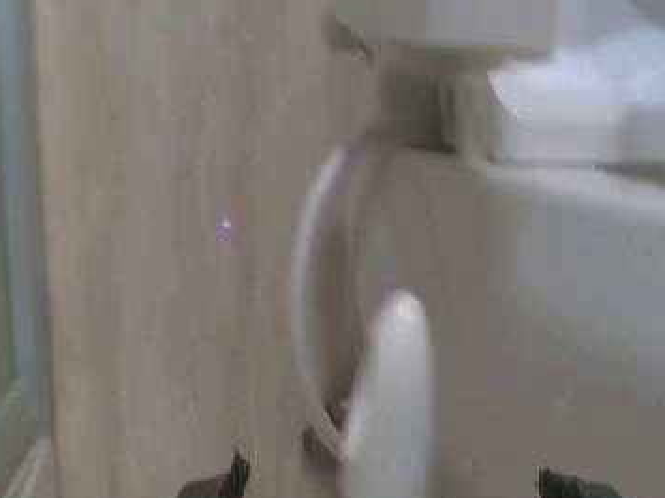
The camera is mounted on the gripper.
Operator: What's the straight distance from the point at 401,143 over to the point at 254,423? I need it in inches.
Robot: Approximately 14.2 in.
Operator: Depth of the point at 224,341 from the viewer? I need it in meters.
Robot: Approximately 0.727 m.
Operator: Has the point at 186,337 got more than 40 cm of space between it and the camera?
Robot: Yes.
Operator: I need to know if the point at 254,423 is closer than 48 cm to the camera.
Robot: No.
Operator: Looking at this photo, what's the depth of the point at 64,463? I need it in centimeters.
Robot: Approximately 71.0 cm.
